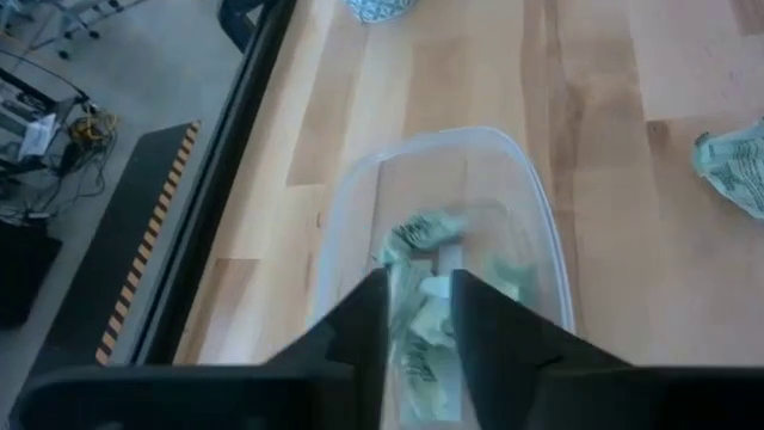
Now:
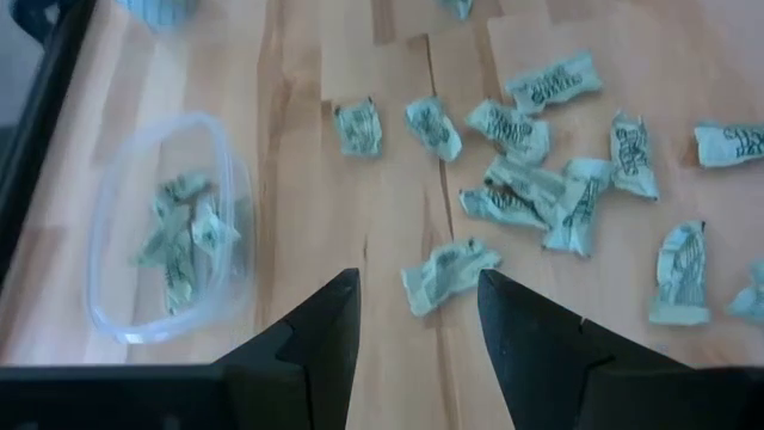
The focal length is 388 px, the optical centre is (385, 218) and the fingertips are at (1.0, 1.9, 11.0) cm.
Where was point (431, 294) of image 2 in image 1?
out of view
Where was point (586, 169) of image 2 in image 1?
out of view
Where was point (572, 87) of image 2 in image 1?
out of view
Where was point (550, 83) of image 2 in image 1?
out of view
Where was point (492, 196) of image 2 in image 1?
out of view
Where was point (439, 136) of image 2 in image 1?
out of view
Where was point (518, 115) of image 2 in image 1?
out of view
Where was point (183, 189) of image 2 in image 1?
[426, 236]
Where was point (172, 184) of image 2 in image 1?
[409, 227]
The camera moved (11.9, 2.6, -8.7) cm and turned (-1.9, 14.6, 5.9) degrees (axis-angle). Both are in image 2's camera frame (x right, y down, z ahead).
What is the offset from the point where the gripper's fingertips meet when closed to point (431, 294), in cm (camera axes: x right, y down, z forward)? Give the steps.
Same point in image 1: out of view, so can't triangulate
Depth ≈ 21.9 cm
Right of the camera = (x − centre x) × depth ÷ focal length = (431 − 385) × 21.9 ÷ 388 = 2.6 cm
Down from the camera = (y − centre y) × depth ÷ focal length = (294 − 218) × 21.9 ÷ 388 = 4.3 cm
Offset = (right, down, depth) − fingertips = (2.6, 4.3, 21.9) − (1.0, 1.9, 11.0) = (1.6, 2.4, 10.9) cm
Would closing now pinch that exact spot? no
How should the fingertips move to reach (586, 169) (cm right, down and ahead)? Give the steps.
Same point in image 1: out of view, so can't triangulate
Depth ≈ 21.8 cm
Right of the camera = (x − centre x) × depth ÷ focal length = (586 − 385) × 21.8 ÷ 388 = 11.3 cm
Down from the camera = (y − centre y) × depth ÷ focal length = (169 − 218) × 21.8 ÷ 388 = -2.8 cm
Offset = (right, down, depth) − fingertips = (11.3, -2.8, 21.8) − (1.0, 1.9, 11.0) = (10.3, -4.7, 10.8) cm
Would closing now pinch that exact spot? no
